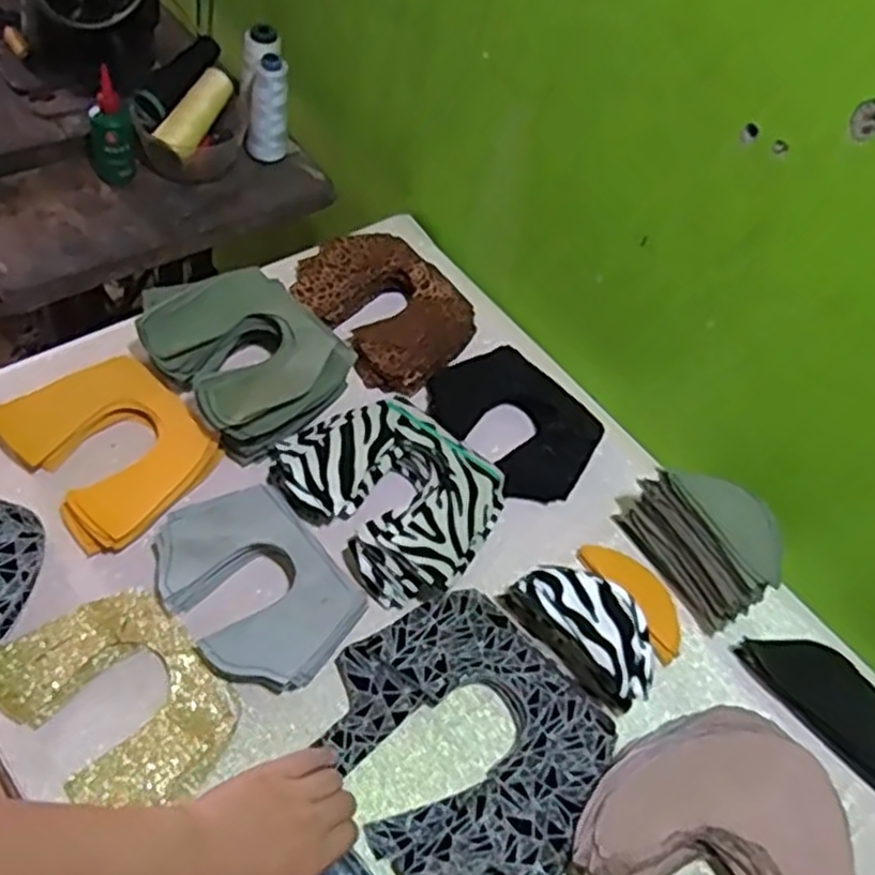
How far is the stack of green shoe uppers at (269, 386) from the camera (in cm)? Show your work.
Edge pixels: (154, 288), (285, 438)
True size ≈ 17.7 cm
Size in pixels = √((285 - 154)² + (438 - 288)²) = 199 px
Focal length ≈ 780 px
Depth = focal length × true size / size in pixels = 780 × 17.7 / 199 = 69.4 cm
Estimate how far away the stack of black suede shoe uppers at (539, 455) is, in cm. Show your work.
Edge pixels: (438, 371), (566, 498)
True size ≈ 16.8 cm
Size in pixels = √((566 - 438)² + (498 - 371)²) = 180 px
Depth = focal length × true size / size in pixels = 780 × 16.8 / 180 = 72.8 cm
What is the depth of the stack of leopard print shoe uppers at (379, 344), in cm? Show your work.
Edge pixels: (328, 241), (439, 370)
True size ≈ 17.1 cm
Size in pixels = √((439 - 328)² + (370 - 241)²) = 170 px
Depth = focal length × true size / size in pixels = 780 × 17.1 / 170 = 78.5 cm
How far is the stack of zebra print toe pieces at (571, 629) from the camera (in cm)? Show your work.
Edge pixels: (522, 575), (645, 699)
True size ≈ 13.6 cm
Size in pixels = √((645 - 522)² + (699 - 575)²) = 175 px
Depth = focal length × true size / size in pixels = 780 × 13.6 / 175 = 60.6 cm
